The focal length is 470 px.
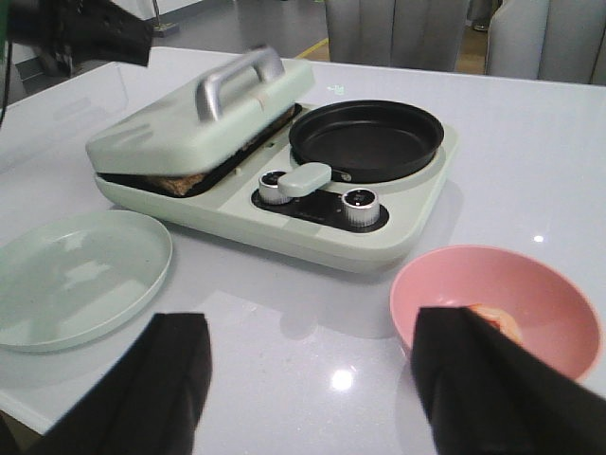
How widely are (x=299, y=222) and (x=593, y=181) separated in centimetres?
36.1

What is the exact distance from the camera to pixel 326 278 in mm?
436

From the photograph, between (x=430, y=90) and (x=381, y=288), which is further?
(x=430, y=90)

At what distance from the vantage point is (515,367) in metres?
0.079

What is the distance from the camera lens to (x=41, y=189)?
61.0 centimetres

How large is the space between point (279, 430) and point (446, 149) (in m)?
0.325

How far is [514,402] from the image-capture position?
78 mm

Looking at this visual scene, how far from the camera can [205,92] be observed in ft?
1.428

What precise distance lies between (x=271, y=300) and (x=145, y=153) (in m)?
0.182

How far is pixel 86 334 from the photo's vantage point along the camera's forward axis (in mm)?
376

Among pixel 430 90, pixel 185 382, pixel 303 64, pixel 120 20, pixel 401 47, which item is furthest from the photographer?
pixel 401 47

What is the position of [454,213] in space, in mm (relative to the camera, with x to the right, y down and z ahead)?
(165, -3, 503)

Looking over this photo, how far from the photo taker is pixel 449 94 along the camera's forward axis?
2.518 ft

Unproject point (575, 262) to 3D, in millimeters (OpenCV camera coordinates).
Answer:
(253, 42, 433)

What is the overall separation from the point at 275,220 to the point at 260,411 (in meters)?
0.159

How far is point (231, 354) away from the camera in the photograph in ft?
1.227

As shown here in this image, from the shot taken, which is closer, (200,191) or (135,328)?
(135,328)

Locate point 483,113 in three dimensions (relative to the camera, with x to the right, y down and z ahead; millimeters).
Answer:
(273, -154, 699)

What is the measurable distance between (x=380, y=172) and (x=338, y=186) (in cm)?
4.2

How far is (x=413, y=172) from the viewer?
1.487ft

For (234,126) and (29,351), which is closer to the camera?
(29,351)

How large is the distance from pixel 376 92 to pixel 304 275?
46.2cm

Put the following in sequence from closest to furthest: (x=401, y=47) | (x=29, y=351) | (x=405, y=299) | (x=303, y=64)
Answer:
(x=405, y=299) → (x=29, y=351) → (x=303, y=64) → (x=401, y=47)
